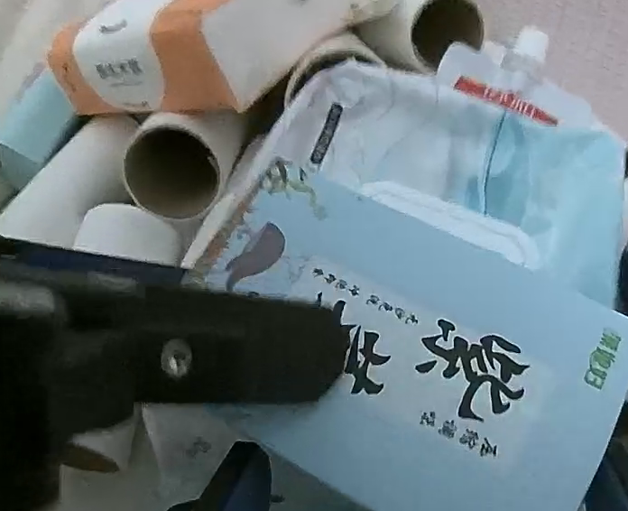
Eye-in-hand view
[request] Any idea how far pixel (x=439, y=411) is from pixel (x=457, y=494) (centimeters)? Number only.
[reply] 1.6
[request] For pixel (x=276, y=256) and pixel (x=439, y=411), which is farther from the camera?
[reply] pixel (x=276, y=256)
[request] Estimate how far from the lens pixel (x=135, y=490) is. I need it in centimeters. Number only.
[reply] 18.7
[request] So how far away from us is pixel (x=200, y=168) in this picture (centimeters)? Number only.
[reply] 26.9
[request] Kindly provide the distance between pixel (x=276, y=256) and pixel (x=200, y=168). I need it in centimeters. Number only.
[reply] 16.2
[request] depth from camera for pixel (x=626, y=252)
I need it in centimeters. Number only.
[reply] 16.1
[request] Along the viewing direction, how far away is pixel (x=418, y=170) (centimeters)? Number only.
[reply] 17.5
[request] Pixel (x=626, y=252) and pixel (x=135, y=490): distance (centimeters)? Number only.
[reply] 19.3
